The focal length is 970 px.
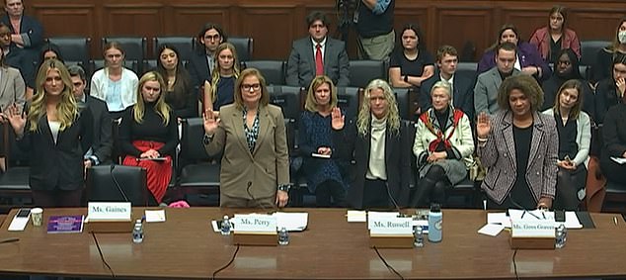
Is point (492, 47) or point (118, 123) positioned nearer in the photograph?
point (118, 123)

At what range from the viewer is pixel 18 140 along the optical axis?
601cm

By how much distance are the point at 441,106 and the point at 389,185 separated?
2.72ft

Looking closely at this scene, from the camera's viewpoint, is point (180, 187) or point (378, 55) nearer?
point (180, 187)

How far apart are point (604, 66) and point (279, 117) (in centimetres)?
377

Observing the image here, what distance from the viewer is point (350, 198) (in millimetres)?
6430

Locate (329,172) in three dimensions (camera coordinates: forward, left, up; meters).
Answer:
(6.82, -0.11, -0.23)

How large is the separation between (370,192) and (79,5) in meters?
4.27

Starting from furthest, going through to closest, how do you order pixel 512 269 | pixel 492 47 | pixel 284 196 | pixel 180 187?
1. pixel 492 47
2. pixel 180 187
3. pixel 284 196
4. pixel 512 269

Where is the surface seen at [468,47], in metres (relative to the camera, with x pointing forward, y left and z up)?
(9.23, -1.48, 0.88)

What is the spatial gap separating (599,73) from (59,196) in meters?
4.80

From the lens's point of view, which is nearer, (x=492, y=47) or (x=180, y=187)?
(x=180, y=187)

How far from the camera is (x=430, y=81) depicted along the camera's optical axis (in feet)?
25.2

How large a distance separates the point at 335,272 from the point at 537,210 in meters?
1.38

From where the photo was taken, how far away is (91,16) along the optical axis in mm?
9352

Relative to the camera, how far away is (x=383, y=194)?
6.39 meters

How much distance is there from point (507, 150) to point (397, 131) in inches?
33.9

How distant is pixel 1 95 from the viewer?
311 inches

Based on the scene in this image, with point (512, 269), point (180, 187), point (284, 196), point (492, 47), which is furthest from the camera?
point (492, 47)

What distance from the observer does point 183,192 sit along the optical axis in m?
6.92

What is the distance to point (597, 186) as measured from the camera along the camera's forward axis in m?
6.84

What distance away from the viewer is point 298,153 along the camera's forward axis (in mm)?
6941

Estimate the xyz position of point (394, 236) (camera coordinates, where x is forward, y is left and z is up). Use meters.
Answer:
(4.77, -0.40, -0.48)
